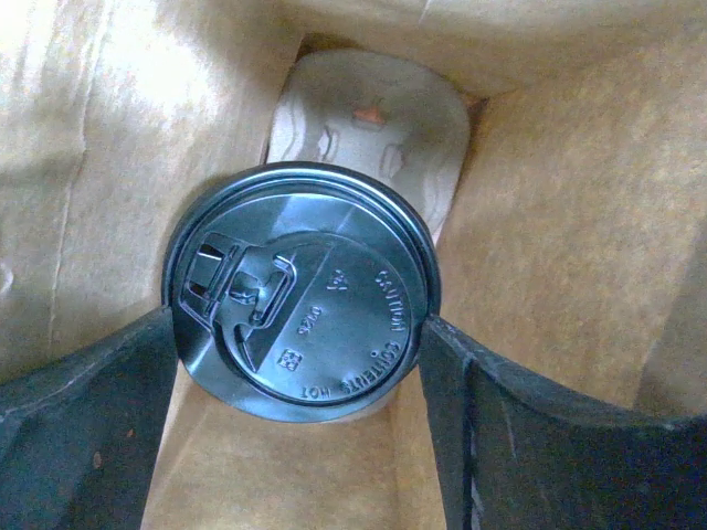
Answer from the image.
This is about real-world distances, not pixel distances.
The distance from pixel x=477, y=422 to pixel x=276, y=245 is 0.07 m.
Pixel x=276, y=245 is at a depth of 0.14 m.
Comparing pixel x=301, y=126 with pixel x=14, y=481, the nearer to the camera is pixel x=14, y=481.
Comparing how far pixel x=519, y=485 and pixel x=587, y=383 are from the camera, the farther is pixel x=587, y=383.
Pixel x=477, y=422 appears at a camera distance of 0.09 m.
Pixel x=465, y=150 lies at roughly 0.24 m from the camera.
